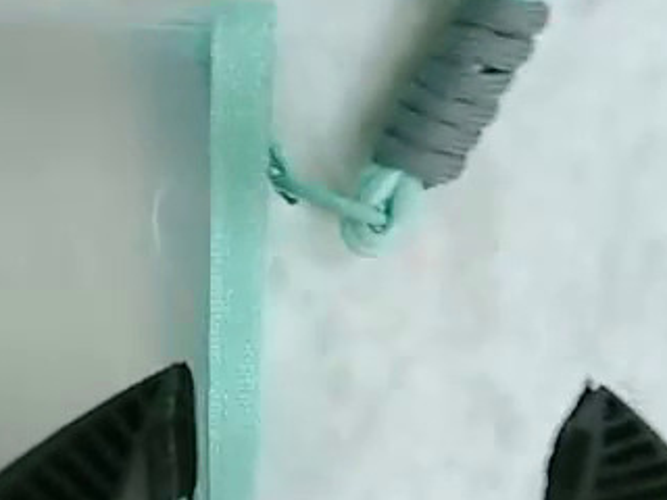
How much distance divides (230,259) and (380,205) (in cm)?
3.1

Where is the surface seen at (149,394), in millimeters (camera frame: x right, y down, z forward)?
(-25, 20, 127)

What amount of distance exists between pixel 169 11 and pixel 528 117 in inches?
2.72

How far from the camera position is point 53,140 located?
177 mm

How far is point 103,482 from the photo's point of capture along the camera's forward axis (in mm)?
110

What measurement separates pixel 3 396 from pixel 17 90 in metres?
0.066

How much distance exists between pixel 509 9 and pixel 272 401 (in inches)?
3.56

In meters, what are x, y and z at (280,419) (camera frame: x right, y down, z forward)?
(-0.011, 0.036, 0.199)

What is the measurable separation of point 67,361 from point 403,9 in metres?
0.098

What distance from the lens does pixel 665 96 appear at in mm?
179

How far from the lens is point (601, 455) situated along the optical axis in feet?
0.369

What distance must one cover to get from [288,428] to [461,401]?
0.037 meters

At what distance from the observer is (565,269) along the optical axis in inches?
7.46

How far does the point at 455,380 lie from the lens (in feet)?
0.646

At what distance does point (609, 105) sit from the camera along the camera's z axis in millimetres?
179

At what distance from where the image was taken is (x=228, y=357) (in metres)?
0.193

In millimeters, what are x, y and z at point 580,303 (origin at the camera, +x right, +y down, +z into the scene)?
(49, 11, 192)

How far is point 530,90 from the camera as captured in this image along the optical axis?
0.583 ft
